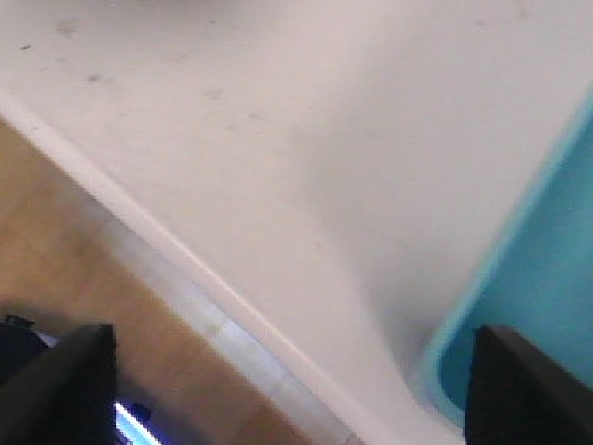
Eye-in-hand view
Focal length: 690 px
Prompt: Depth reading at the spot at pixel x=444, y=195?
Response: I'd say 334 mm.

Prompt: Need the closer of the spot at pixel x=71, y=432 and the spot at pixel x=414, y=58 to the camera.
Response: That's the spot at pixel x=71, y=432.

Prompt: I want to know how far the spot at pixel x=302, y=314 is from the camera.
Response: It's 318 mm away.

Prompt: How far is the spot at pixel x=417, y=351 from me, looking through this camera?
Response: Maybe 314 mm.

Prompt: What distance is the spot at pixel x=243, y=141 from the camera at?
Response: The spot at pixel x=243, y=141 sits about 341 mm away.

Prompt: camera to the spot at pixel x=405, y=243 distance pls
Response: It's about 327 mm away.

